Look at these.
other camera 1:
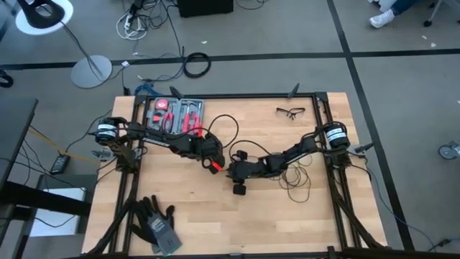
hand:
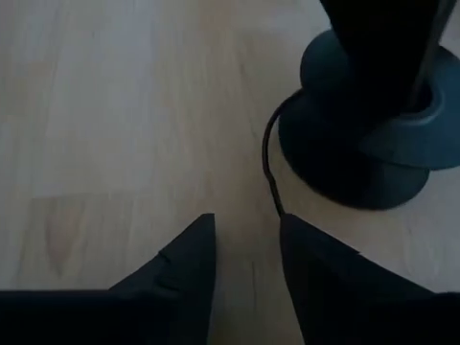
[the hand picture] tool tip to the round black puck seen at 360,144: 4.5 centimeters
